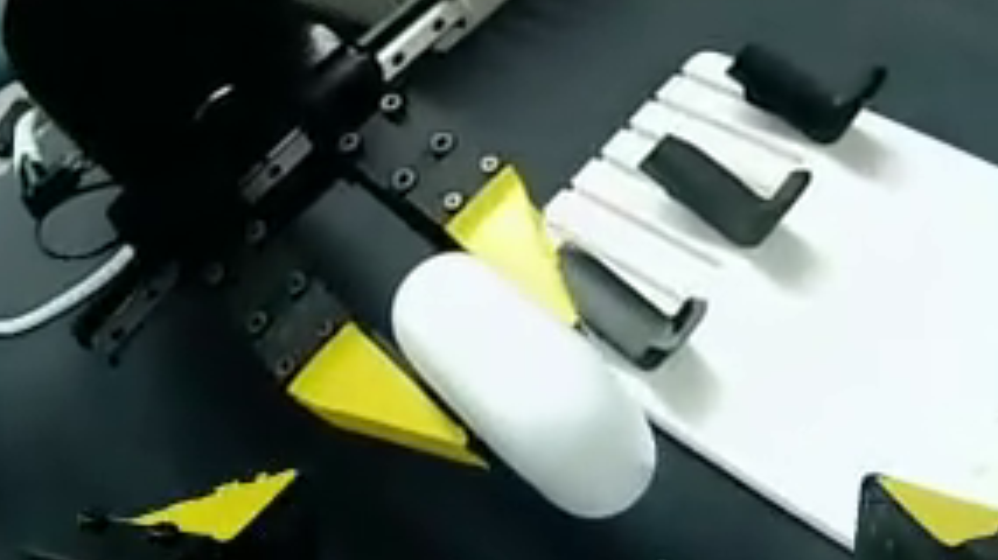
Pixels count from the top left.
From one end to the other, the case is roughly 6 centimetres.
